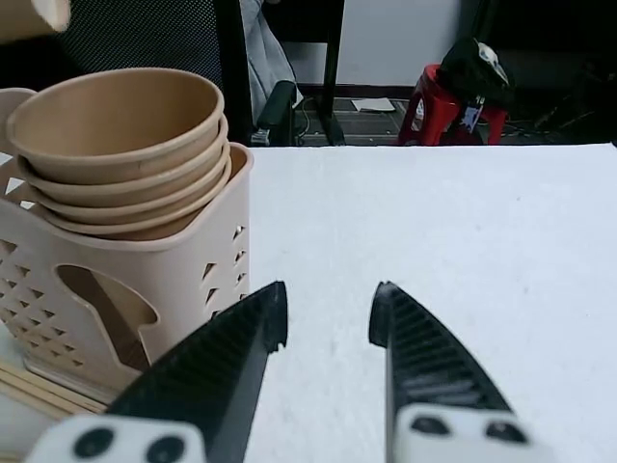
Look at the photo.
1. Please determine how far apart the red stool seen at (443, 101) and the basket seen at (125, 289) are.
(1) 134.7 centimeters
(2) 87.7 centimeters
1
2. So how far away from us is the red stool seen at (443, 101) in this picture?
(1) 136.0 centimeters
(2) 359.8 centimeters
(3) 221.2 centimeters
1
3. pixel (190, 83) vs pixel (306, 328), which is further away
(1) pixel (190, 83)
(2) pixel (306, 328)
2
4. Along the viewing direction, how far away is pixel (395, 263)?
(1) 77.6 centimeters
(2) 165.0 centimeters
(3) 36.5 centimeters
3
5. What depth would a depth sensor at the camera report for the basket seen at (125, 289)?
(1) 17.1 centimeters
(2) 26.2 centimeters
1
